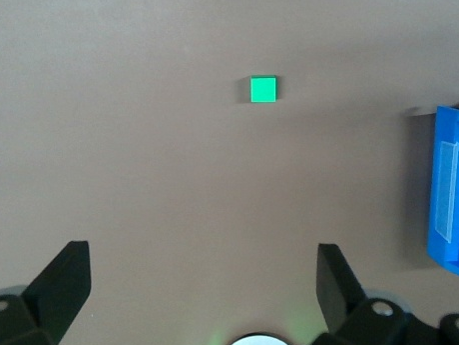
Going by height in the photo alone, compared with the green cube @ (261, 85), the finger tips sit lower.
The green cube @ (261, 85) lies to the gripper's right.
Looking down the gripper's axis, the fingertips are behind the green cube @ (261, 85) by 0.412 meters.
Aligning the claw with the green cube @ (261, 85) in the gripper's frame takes 0.058 meters to the right and 0.080 meters up.
